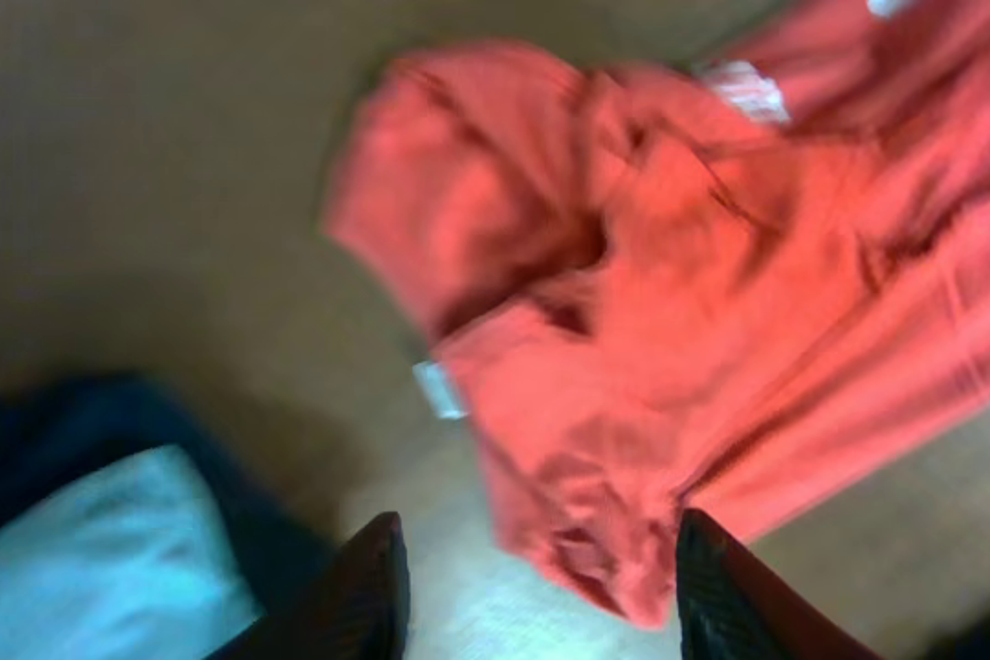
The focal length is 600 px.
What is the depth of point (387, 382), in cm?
31.5
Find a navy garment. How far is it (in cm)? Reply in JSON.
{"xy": [41, 437], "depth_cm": 27.8}
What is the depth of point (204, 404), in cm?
31.8
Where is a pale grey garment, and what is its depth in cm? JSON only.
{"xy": [101, 580], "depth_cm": 24.7}
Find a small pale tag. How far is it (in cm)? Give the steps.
Location: (431, 376)
Edge pixels: (424, 361), (452, 418)
Size in the image = sqrt((452 - 424)^2 + (418 - 361)^2) = 64 px
Real size ≈ 3.5 cm
Depth = focal length * real size / size in the image = 600 * 3.5 / 64 = 32.8 cm
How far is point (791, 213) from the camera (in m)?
0.281
